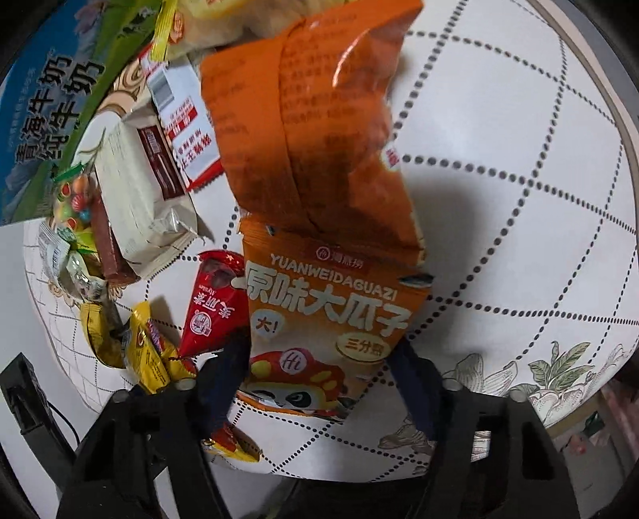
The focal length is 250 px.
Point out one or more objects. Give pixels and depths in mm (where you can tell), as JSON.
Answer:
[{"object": "red triangular packet", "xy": [214, 308], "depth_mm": 107}, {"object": "plain orange bag", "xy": [316, 132]}, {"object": "blue-green milk carton box", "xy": [44, 108]}, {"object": "white-and-red packet", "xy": [184, 116], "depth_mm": 94}, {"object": "panda", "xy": [324, 315]}]

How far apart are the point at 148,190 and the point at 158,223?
0.022 metres

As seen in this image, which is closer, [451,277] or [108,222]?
[451,277]

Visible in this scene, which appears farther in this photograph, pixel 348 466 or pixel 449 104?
pixel 348 466

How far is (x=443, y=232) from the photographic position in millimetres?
79

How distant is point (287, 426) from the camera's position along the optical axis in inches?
5.46

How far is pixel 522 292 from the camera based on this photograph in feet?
0.239

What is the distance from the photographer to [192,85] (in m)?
0.086

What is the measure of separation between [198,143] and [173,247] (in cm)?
6.1

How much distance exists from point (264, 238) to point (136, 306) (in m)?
0.147

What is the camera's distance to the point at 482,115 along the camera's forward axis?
0.193 ft

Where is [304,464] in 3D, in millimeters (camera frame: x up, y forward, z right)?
(-147, 145, -10)

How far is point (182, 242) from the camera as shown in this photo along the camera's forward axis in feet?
0.400

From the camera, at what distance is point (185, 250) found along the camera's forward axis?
0.413ft

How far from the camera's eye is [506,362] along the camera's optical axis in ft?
0.271

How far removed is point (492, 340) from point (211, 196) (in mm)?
146

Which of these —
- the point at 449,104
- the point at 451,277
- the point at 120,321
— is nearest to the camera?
the point at 449,104

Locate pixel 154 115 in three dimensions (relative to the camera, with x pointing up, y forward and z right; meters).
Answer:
(0.095, 0.102, -0.098)
